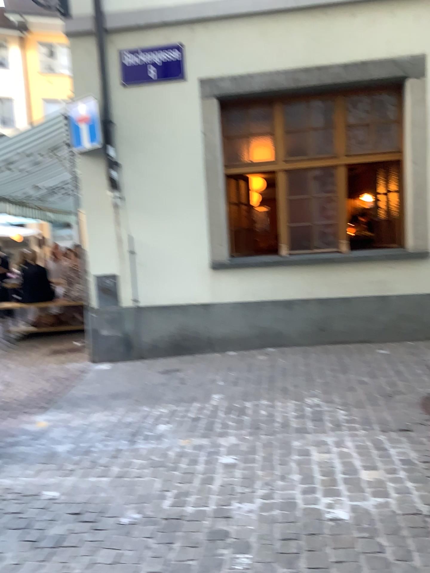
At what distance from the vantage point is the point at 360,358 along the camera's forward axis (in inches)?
192

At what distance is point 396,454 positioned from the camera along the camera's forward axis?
283 centimetres

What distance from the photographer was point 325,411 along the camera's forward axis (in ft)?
11.8

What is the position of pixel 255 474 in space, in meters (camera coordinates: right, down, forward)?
(0.24, 1.12, 2.74)

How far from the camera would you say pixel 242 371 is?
15.9 ft

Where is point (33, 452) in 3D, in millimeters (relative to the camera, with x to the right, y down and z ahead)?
(-1294, 1234, 3418)

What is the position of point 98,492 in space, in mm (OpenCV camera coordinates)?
(-657, 1207, 2709)

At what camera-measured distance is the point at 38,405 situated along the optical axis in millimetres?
4461

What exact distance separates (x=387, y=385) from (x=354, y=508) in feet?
6.21

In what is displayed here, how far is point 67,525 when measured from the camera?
2.38m

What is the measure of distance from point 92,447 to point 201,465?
0.91 metres

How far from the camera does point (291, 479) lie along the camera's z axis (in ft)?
8.67

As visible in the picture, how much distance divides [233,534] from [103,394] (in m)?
2.66

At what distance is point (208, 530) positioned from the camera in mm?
2246

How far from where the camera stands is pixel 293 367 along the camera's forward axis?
481 cm

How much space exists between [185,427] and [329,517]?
4.96 ft
